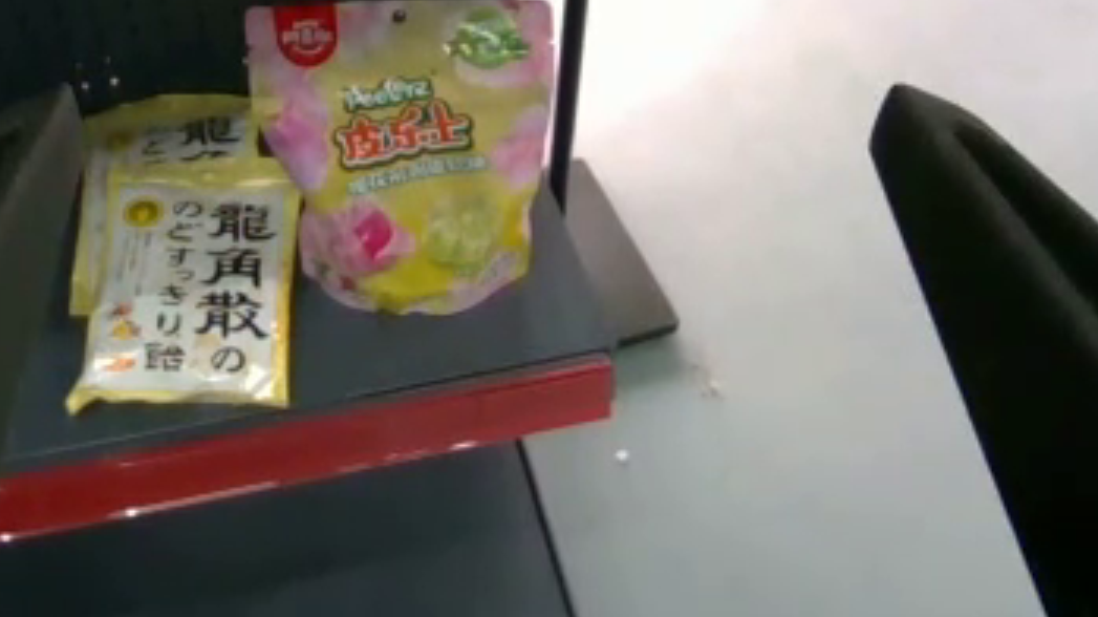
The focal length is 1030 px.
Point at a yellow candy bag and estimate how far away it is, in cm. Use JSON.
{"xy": [401, 83], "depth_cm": 58.3}
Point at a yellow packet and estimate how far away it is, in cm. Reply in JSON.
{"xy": [190, 319], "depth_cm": 64.0}
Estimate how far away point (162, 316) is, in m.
0.641
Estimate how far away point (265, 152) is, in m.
0.748
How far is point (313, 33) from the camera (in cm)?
57.8
